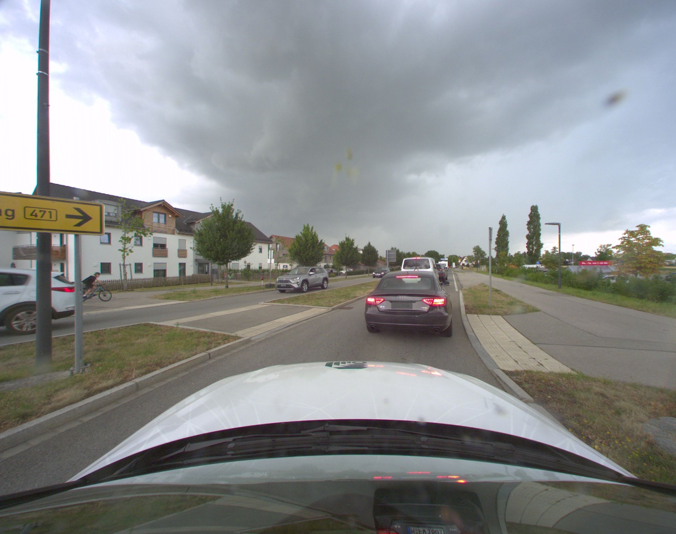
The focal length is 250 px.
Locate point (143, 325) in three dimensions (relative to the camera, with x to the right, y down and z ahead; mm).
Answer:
(-5223, 1543, 6627)

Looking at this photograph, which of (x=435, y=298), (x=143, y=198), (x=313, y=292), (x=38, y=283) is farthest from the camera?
(x=313, y=292)

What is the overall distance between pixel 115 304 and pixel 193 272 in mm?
21710

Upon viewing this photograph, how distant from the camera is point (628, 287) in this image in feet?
48.9

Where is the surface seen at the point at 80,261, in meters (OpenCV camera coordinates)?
(-23.58, -0.37, 22.71)

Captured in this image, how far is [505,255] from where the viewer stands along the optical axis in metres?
68.7

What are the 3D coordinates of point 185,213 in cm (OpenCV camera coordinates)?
(-2226, -723, 3580)

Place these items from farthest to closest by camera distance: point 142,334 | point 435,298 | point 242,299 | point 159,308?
1. point 242,299
2. point 159,308
3. point 142,334
4. point 435,298

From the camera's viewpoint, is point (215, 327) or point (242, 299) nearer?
point (215, 327)

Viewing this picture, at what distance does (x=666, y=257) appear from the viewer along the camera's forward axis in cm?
1609

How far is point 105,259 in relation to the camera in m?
24.4

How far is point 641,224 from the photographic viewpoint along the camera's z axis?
17044 millimetres

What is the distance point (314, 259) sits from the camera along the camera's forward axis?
29766 millimetres

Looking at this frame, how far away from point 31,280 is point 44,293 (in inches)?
24.4

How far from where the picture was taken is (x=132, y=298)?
47.6 ft

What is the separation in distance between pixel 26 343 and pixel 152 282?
23.0 metres

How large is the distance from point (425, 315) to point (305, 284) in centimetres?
1175

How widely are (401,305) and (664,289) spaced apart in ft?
50.4

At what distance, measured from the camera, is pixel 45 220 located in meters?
3.28

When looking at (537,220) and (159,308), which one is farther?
(537,220)

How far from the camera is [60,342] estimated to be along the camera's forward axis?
524 cm

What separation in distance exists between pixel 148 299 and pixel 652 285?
25.4 m

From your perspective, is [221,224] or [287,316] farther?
[221,224]
